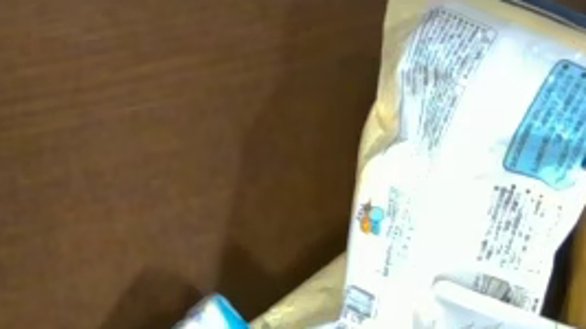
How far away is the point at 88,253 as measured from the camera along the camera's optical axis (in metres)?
0.336

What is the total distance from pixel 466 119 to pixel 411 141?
0.033 metres

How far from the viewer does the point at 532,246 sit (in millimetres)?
353

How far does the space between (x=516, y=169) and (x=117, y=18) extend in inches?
8.38

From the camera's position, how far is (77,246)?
336 mm

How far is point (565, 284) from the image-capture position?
38.4 centimetres

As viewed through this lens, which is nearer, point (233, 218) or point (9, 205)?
point (9, 205)

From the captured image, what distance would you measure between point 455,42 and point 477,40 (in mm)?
10

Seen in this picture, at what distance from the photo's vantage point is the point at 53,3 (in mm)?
364

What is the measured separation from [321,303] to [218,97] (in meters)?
0.122

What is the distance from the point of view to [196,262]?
34.8 centimetres

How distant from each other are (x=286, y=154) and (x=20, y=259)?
14.4 centimetres

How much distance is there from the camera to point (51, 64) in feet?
1.164

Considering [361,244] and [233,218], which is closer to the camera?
[361,244]

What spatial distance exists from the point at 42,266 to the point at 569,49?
0.267 meters

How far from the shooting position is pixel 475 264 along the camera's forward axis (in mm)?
350

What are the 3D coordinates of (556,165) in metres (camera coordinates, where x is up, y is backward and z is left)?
(0.000, -0.357, -0.120)

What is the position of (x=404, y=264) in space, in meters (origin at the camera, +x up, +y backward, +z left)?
(-0.045, -0.333, -0.048)

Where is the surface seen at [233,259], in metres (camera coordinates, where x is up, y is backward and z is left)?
(-0.047, -0.354, 0.030)

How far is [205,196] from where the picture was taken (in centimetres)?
35.8
